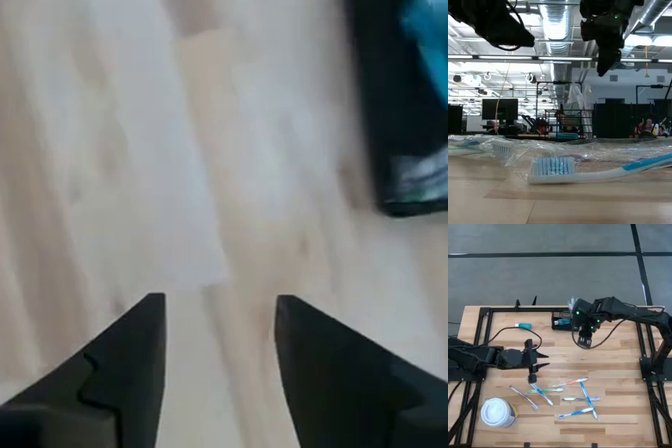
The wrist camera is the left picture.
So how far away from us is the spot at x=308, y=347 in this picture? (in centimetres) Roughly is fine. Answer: 8 centimetres
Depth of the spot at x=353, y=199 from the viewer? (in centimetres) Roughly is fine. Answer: 29 centimetres
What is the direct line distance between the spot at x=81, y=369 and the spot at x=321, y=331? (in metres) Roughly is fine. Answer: 0.04 metres
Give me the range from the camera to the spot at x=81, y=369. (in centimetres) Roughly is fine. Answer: 7 centimetres
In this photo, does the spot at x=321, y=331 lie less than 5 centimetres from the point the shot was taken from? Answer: No
